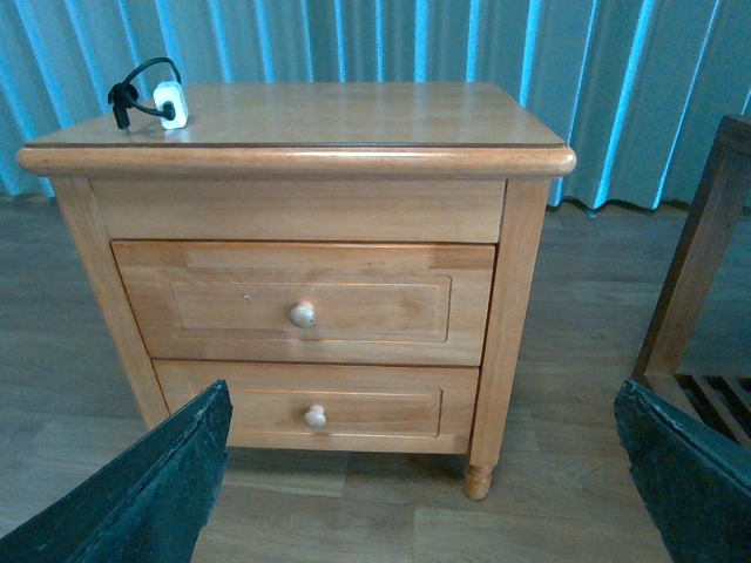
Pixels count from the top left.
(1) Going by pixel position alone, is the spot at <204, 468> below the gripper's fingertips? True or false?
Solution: true
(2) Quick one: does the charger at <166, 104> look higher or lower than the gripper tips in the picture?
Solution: higher
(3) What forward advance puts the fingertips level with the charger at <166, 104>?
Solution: 37.7 cm
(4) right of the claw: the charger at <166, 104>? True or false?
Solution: false
